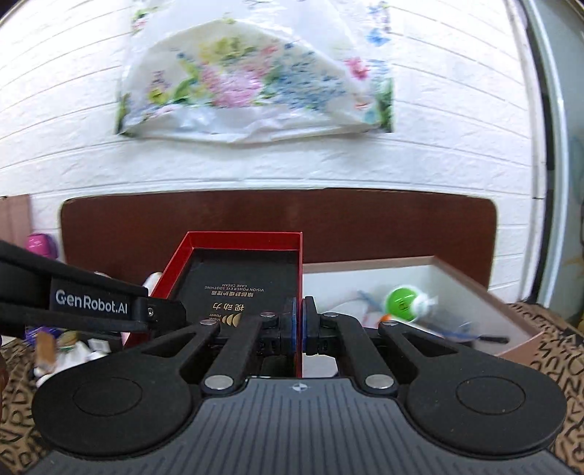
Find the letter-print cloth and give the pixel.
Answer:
(563,351)

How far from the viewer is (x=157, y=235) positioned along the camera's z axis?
0.40m

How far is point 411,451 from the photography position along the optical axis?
3.4cm

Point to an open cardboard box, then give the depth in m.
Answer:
(512, 322), 0.226 m

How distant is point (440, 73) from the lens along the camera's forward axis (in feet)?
1.35

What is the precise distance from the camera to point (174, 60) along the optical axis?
31.8 centimetres

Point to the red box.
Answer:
[240,277]

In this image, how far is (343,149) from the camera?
1.399ft

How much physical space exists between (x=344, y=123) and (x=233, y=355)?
0.39 m

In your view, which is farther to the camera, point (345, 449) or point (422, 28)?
point (422, 28)

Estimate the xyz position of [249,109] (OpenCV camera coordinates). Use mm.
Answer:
(-63, -185, 363)

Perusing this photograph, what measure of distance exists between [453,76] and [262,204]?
1.522 ft

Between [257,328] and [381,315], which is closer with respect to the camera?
[257,328]

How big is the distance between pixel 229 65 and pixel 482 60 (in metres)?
0.55

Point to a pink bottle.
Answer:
(37, 242)

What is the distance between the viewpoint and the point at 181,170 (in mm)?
406

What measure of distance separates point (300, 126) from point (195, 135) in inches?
6.44

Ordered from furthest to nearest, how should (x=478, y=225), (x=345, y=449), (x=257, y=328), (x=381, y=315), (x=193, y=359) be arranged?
1. (x=478, y=225)
2. (x=381, y=315)
3. (x=257, y=328)
4. (x=193, y=359)
5. (x=345, y=449)

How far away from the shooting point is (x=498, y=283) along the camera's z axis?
0.52 metres

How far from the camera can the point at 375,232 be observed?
41.9cm

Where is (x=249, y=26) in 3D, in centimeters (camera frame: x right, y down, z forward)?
(-6.2, -29.2, 29.3)
